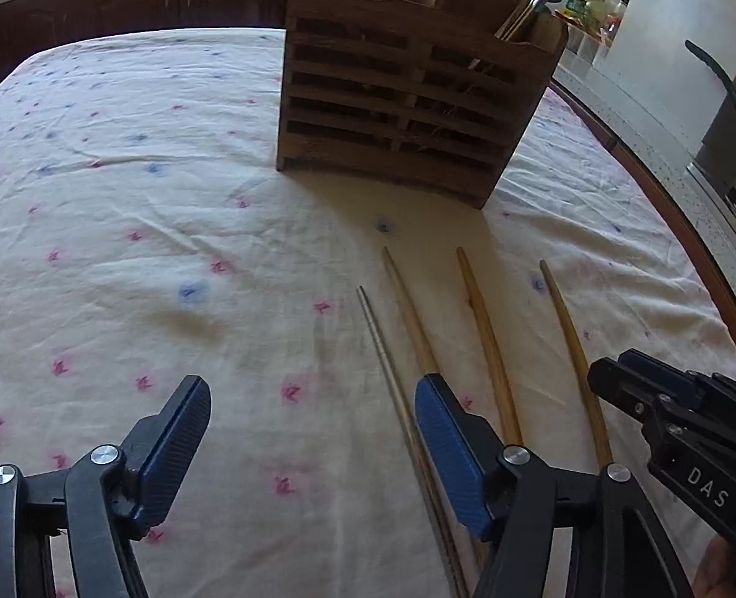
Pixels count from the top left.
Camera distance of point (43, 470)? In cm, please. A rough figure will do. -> The camera is 9 cm from point (43, 470).
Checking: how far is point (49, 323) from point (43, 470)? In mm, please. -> Around 66 mm, point to point.
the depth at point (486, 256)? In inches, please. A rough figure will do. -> Looks like 9 in.
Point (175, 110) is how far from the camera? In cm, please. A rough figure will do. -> That's 23 cm.
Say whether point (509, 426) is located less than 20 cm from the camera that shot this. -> yes
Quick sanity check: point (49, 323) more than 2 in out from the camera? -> yes
